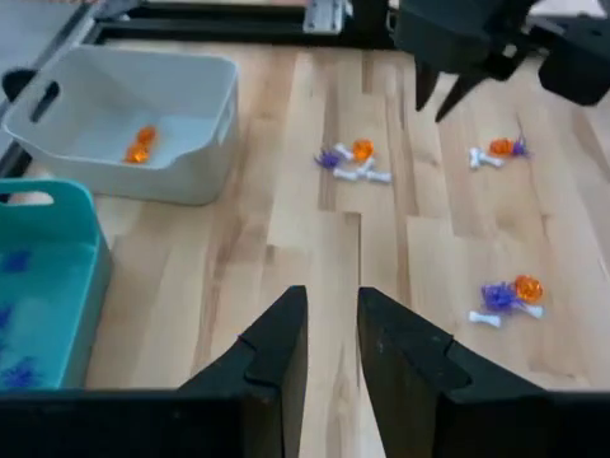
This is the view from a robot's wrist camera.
Q1. Identify the one closer to the camera: the spot at pixel (57, 87) or the spot at pixel (65, 312).
A1. the spot at pixel (65, 312)

Q2. Of the spot at pixel (333, 350) and the spot at pixel (37, 90), which lies nearer to the camera?
A2. the spot at pixel (333, 350)

Q3. How far away does the spot at pixel (437, 55) sit from the point where this was shot in millimetres?
A3. roughly 225 millimeters

Q4. Compute the depth of the spot at pixel (23, 283) in camera coordinates. (Unit: millimetres)
A4. roughly 354 millimeters

Q5. In three-dimensional space, how far apart are the spot at pixel (65, 312) and the spot at pixel (23, 283) in millimetres?
A5. roughly 53 millimeters

Q6. Estimate how far from the lens the spot at pixel (328, 74) is. (Unit: millimetres)
A6. roughly 531 millimeters

Q7. The spot at pixel (57, 87) and the spot at pixel (328, 74): distance in millimetres?
A7. roughly 312 millimeters

